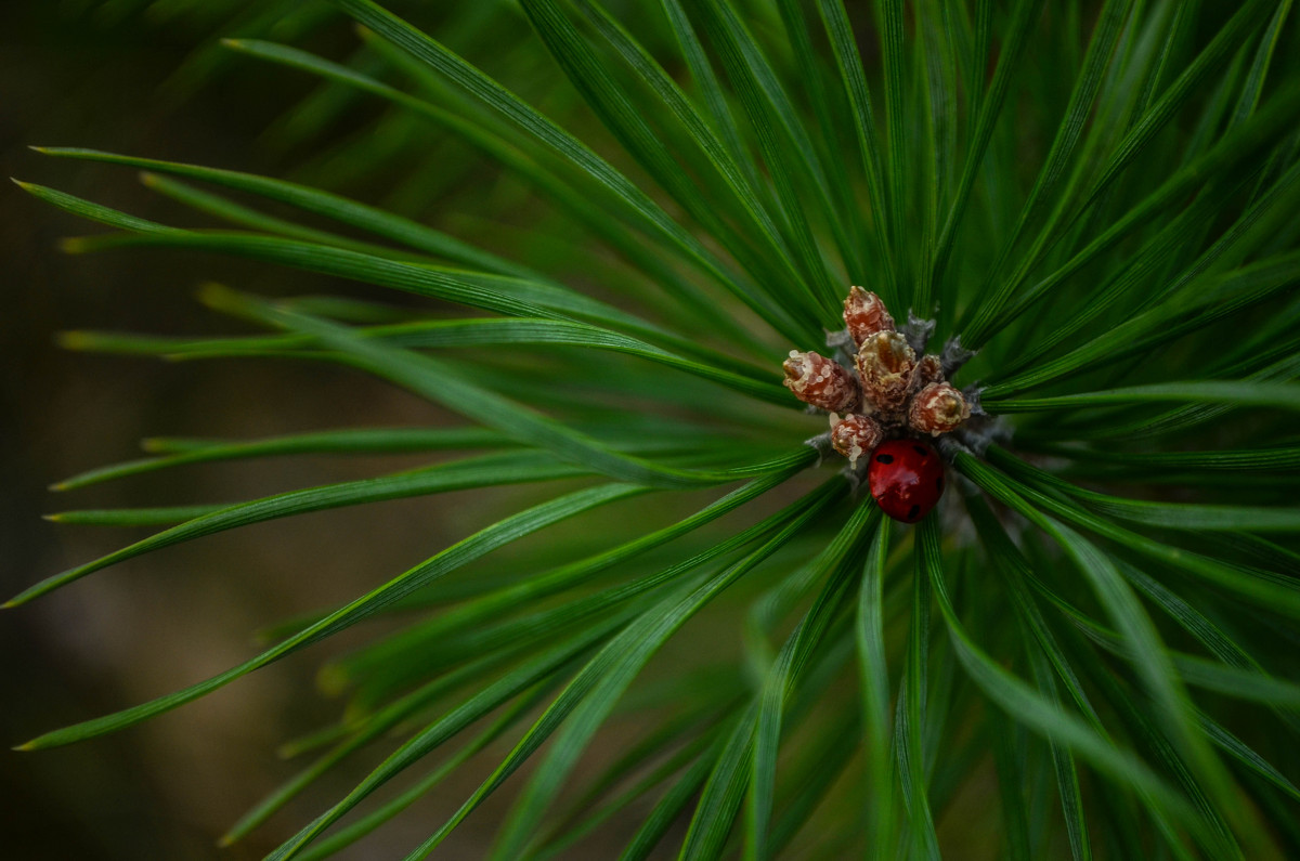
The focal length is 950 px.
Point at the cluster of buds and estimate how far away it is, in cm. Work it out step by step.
Location: (876, 383)
Edges: (792, 350), (960, 426)
Apparent size = sqrt((960 - 792)**2 + (426 - 350)**2) = 184 px
Real size ~ 1.4 cm
Depth = focal length * real size / apparent size = 950 * 1.4 / 184 = 7.2 cm
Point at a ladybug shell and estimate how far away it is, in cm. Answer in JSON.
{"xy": [906, 479], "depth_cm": 6.6}
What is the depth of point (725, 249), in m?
0.075
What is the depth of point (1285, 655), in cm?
9.0
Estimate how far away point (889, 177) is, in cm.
6.9
